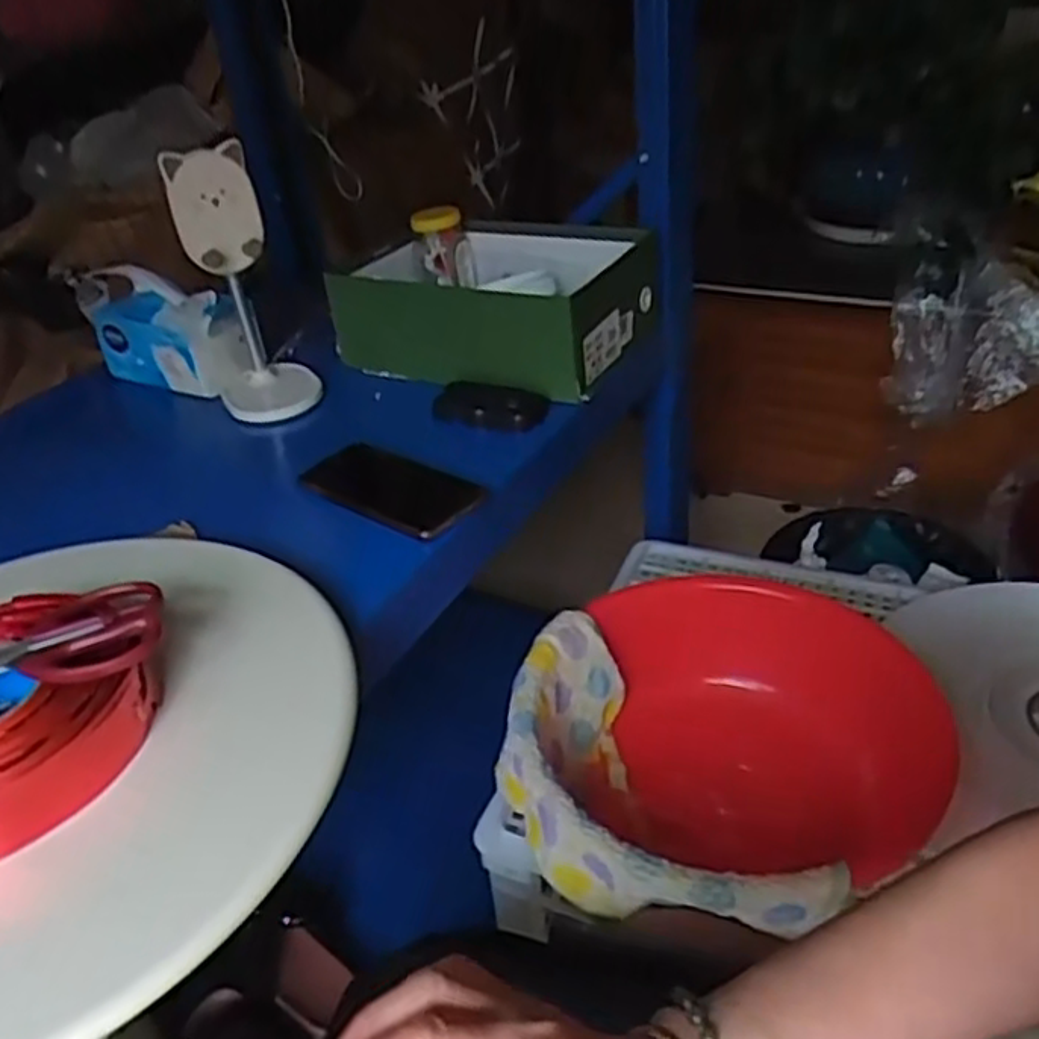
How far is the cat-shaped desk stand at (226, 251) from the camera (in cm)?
89.9
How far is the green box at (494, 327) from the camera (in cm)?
99.0
